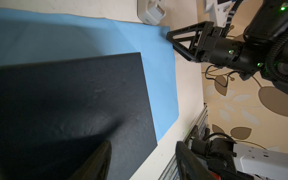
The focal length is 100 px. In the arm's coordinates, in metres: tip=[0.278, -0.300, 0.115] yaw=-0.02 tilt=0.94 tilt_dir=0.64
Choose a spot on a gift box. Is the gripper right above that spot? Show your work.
Gift box: at (78, 101)
Where the gripper would land: (128, 139)
Offset right in the image ≈ -0.049 m
Offset up in the image ≈ 0.042 m
Image right, in the arm's axes = (cos(yaw), sin(yaw)) = (cos(-0.02), sin(-0.02)) = (1.000, -0.020)
Image up, in the arm's axes = (-sin(yaw), cos(yaw)) = (0.020, 1.000)
Move = offset right · image right + offset up · image up = -0.049 · (1.000, -0.020) + 0.042 · (0.020, 1.000) = (-0.048, 0.043) m
Goal = tip + move = (0.278, -0.300) + (-0.048, 0.043) = (0.230, -0.257) m
Length of the move = √((-0.048)² + 0.043²) = 0.064 m
Lined up (within 0.02 m)? 0.064 ≥ 0.02, so no
